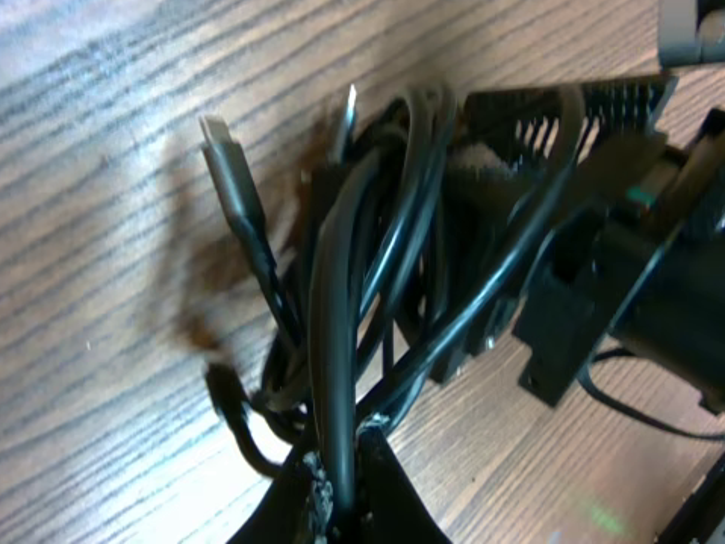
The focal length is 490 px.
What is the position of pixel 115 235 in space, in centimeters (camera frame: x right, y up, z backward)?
(-8.1, 1.2, -15.9)

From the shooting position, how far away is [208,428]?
0.615ft

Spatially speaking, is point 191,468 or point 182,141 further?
point 191,468

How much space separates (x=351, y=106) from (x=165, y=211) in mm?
83

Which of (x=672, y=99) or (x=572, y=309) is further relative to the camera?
(x=672, y=99)

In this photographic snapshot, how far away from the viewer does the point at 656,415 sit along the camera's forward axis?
1.222ft

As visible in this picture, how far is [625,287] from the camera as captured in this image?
0.113m

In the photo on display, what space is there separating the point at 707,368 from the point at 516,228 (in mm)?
71

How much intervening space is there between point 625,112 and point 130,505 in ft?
0.756

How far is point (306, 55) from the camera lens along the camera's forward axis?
184 mm

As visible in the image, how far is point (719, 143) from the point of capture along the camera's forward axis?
0.140 metres

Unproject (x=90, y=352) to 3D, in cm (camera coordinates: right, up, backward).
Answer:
(-9.1, -2.7, -16.1)

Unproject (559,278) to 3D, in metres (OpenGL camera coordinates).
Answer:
(0.049, -0.002, -0.124)

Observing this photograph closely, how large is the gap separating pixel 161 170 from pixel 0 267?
2.21 inches

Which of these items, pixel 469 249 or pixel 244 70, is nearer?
pixel 469 249

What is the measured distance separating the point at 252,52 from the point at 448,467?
0.220 m

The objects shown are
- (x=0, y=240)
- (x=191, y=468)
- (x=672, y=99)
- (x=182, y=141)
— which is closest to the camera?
(x=0, y=240)

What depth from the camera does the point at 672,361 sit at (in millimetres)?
138

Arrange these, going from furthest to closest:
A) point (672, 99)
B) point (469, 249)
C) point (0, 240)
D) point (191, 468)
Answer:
point (672, 99), point (191, 468), point (0, 240), point (469, 249)

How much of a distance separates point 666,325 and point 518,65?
15.7cm

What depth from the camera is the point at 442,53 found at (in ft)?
0.708

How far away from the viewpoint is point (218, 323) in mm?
183

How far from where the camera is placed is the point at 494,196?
0.116m
